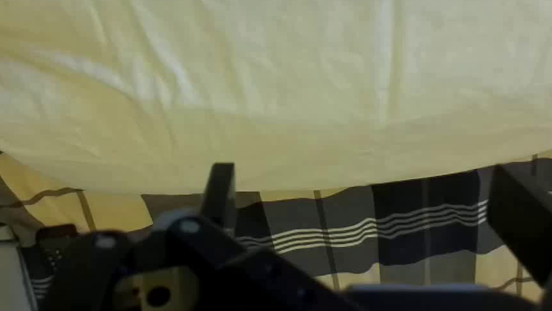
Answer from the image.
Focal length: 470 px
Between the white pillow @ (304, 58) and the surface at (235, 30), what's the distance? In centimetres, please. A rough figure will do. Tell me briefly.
Estimated: 5 centimetres.
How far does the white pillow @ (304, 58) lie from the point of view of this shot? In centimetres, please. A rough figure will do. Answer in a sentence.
The camera is 34 centimetres from the white pillow @ (304, 58).
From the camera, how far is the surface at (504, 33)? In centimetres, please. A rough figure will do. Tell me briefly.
About 34 centimetres.
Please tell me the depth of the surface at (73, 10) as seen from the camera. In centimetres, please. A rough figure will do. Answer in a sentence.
It's about 30 centimetres away.
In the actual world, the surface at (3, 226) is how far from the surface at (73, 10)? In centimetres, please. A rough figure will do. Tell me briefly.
Close to 45 centimetres.
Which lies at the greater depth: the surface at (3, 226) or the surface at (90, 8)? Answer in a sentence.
The surface at (3, 226), it's more distant.
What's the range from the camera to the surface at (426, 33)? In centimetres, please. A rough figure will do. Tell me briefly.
33 centimetres, roughly.
